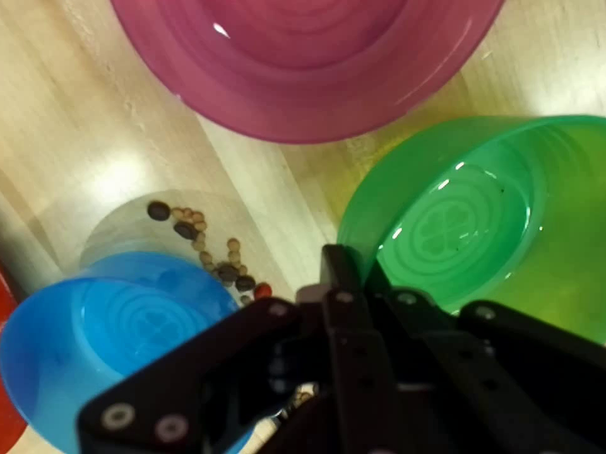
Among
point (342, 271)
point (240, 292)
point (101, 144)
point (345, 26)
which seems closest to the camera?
point (342, 271)

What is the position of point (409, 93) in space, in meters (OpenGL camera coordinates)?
(0.033, 0.042, -0.148)

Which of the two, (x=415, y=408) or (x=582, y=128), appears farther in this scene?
(x=582, y=128)

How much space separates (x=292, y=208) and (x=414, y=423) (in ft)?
0.439

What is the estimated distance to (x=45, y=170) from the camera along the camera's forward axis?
0.666ft

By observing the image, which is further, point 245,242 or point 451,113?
point 245,242

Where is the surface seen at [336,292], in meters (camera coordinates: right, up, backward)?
(0.009, -0.018, -0.130)

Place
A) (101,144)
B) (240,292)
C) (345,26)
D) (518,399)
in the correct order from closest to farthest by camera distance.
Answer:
(518,399) < (345,26) < (101,144) < (240,292)

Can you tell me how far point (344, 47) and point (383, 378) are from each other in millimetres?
134

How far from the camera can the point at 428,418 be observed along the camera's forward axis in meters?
0.088

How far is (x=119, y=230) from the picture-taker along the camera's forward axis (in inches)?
8.49

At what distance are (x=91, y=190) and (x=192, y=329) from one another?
0.084 meters

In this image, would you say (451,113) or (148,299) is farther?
(148,299)

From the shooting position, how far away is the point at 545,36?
182mm

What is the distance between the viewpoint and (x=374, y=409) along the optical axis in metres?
0.079

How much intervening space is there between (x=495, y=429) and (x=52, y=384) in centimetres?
22.0

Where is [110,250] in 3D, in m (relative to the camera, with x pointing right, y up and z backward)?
(-0.094, -0.011, -0.220)

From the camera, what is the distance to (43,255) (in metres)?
0.223

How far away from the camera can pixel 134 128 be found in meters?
0.194

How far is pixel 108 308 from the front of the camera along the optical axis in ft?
0.758

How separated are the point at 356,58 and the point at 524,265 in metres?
0.121

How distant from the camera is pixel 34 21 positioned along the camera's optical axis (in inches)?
6.95

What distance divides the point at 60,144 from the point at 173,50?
0.083 meters
